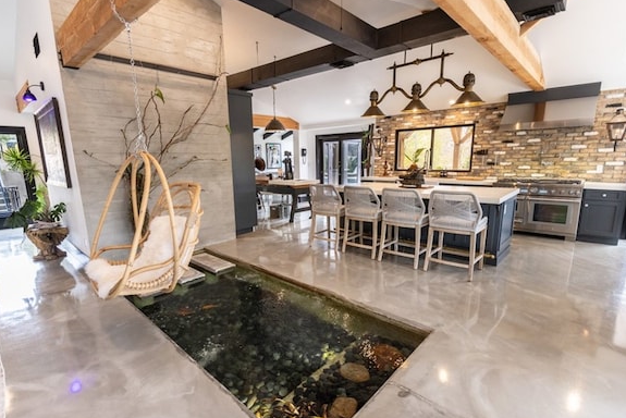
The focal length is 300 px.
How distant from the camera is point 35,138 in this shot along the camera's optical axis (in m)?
6.13

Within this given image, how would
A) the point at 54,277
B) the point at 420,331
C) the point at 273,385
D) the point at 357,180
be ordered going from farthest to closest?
the point at 357,180 > the point at 54,277 > the point at 420,331 > the point at 273,385

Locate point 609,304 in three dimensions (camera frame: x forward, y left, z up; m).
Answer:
(2.80, -2.70, -0.87)

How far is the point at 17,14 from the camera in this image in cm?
461

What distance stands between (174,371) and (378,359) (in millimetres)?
1391

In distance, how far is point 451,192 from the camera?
11.0ft

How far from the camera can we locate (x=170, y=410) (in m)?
1.64

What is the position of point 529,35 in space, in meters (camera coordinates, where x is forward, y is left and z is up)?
(4.53, -3.12, 2.50)

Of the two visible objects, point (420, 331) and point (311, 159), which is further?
point (311, 159)

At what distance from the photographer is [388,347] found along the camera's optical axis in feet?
7.54

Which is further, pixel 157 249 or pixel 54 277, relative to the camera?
pixel 54 277

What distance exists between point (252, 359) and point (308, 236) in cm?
316

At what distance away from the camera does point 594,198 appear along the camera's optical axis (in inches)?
186

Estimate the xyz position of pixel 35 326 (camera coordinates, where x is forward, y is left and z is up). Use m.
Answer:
(2.51, 2.36, -0.99)

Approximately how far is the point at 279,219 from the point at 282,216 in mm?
325

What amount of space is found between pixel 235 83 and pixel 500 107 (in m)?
5.45

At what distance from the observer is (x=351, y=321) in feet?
8.75

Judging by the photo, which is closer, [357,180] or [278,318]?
[278,318]

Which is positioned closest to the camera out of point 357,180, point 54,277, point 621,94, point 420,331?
point 420,331

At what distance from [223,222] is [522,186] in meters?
5.01

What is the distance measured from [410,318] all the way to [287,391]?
4.02ft

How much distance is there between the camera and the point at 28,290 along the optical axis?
3211 mm

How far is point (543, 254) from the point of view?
4289 mm
